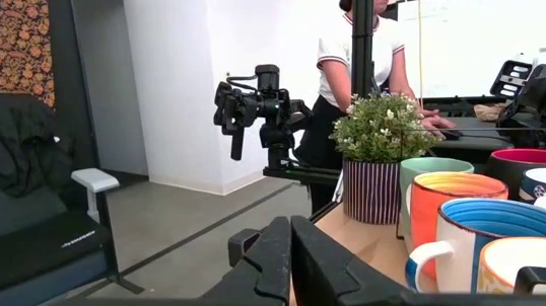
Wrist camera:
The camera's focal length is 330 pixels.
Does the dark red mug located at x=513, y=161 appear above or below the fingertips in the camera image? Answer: above
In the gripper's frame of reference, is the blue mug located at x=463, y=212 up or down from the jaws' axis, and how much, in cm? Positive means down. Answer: 7.8
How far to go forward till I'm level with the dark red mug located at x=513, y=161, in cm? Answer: 27.7
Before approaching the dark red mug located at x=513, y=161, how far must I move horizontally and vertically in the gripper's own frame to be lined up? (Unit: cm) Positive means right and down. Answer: [29.4, 6.9]
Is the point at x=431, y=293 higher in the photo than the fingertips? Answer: no
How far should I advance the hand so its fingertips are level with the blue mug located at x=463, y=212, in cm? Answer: 16.4
